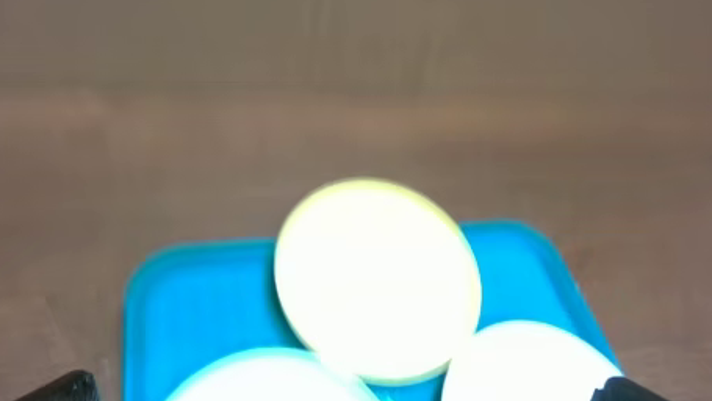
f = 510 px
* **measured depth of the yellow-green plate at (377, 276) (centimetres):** 46.7
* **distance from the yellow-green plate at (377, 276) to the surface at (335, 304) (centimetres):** 5.1
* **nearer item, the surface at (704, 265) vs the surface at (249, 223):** surface at (249, 223)
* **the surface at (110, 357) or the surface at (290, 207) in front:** surface at (110, 357)
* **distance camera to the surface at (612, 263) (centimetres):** 55.1
